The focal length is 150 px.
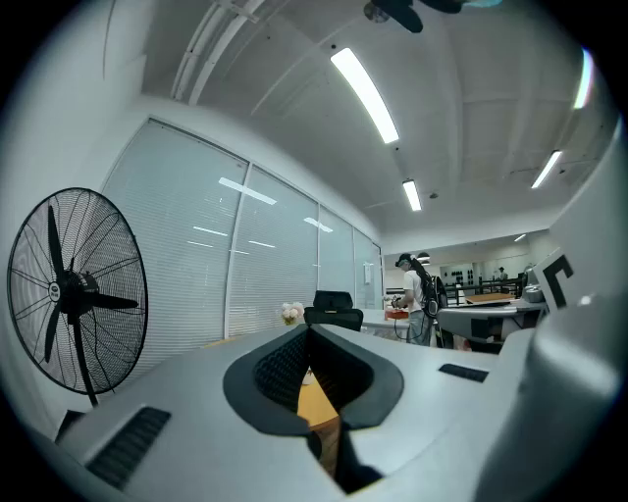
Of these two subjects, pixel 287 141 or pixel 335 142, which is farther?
pixel 335 142

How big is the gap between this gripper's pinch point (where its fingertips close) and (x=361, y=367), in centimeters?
5.4

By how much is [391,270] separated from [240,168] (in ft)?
17.50

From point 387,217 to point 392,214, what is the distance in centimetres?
18.8

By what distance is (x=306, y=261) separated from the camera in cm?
182.2

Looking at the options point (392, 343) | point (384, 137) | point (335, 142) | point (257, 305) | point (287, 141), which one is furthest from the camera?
point (335, 142)

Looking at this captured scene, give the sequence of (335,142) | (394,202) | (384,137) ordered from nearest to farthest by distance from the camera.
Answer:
(384,137) → (335,142) → (394,202)

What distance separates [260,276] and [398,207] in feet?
14.19

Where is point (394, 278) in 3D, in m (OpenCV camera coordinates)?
(2.951, 1.010, 4.891)

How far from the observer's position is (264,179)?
4.902 ft

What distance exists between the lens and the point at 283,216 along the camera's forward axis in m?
1.63

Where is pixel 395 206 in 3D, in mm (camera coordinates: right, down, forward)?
(2451, -1318, 3949)

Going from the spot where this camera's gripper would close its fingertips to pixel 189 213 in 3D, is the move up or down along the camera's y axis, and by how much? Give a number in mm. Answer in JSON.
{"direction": "up", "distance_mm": 340}

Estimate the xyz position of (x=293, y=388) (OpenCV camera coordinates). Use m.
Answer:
(-0.013, 0.095, 0.080)

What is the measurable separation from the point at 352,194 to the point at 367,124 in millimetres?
1545

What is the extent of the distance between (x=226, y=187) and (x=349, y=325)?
5.329 feet

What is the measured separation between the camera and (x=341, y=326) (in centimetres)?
118.1

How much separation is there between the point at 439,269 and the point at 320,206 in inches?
240.06

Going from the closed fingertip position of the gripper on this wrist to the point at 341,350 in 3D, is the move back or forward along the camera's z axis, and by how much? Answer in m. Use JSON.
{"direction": "back", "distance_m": 0.037}

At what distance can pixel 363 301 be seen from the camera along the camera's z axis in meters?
3.00

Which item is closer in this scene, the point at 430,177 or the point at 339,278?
the point at 339,278

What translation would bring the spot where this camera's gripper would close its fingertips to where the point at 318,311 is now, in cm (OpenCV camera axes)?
(4.1, 47.4, 112.7)

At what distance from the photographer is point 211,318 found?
3.075 ft

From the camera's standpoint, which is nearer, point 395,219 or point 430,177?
point 430,177

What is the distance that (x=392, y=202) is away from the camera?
149.32 inches

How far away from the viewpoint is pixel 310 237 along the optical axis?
1.94m

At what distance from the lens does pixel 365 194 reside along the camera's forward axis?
384.8 cm
